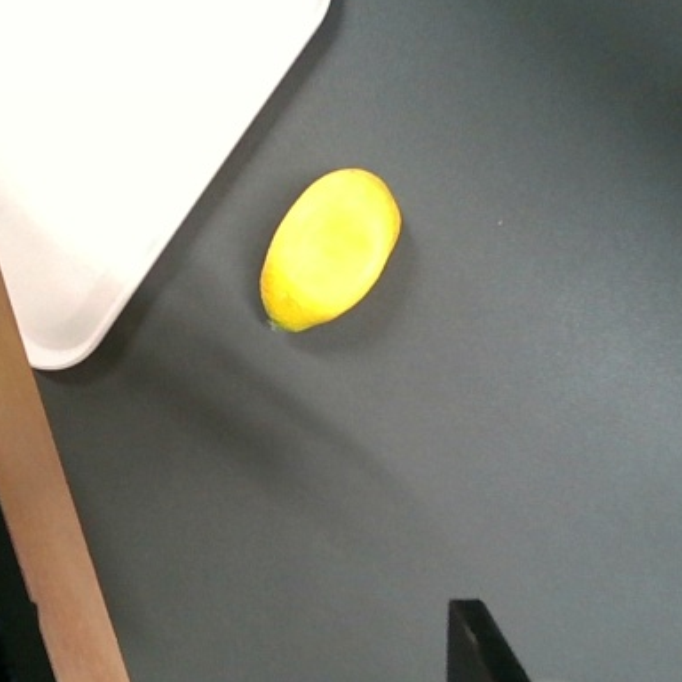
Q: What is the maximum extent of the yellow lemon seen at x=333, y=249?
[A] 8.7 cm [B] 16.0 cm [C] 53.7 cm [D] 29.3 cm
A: [A]
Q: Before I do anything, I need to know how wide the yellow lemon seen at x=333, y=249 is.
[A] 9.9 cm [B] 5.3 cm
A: [B]
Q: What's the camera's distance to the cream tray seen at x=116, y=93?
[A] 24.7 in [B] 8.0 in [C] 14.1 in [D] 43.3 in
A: [C]
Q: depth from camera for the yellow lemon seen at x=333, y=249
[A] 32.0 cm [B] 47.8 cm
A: [A]
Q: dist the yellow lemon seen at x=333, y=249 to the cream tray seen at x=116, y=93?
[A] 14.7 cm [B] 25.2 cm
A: [A]
